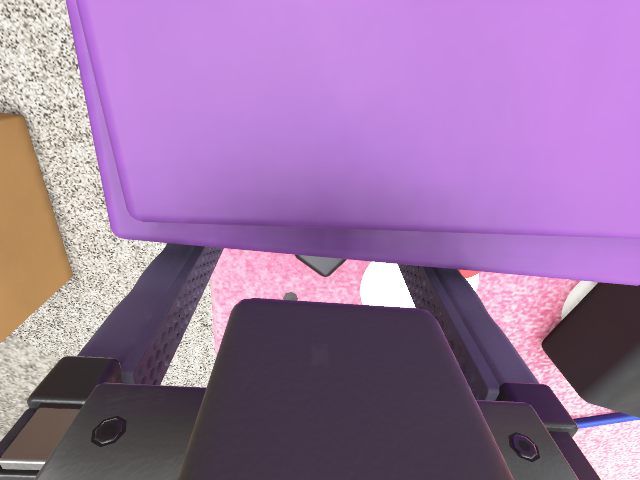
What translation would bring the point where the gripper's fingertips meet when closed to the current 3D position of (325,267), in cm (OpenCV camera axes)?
(0.7, 2.5, 4.3)

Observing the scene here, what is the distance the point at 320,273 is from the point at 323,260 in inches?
0.40

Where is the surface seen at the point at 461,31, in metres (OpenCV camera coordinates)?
(0.028, -0.041, 0.066)

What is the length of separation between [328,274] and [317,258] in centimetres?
1.4

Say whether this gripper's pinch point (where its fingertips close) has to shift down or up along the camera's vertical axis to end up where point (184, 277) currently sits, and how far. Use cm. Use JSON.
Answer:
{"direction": "down", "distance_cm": 1.9}

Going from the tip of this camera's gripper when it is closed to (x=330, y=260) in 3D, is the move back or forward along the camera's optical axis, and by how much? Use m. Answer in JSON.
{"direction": "forward", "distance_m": 0.040}

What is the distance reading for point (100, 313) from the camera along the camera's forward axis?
3.986 ft

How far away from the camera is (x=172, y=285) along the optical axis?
0.102 metres

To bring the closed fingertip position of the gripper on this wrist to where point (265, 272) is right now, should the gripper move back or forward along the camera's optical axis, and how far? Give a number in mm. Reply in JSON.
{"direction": "forward", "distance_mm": 80}

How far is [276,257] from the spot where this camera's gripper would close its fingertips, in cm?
8.1

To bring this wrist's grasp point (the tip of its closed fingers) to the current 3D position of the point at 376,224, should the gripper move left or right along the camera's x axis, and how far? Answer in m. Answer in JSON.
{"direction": "right", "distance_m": 0.018}

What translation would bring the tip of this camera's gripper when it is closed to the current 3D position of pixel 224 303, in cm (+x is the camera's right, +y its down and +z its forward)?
(-7.1, 5.7, 9.2)

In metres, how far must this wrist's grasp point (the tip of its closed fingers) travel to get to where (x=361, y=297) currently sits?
0.111

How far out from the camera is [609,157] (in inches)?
3.12

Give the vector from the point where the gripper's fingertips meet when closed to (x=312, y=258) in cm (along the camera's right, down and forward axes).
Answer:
(-0.1, 1.9, 3.9)

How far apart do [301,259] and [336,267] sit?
23 mm

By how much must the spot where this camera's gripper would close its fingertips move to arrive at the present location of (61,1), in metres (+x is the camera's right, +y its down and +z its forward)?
(-0.592, -0.542, 0.605)

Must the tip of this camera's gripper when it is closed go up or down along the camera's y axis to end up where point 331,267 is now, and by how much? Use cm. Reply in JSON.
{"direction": "down", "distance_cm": 2.5}

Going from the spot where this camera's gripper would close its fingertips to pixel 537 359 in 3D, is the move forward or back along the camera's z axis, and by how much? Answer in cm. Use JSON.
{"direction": "forward", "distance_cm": 13.1}

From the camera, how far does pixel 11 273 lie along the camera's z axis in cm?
88.1
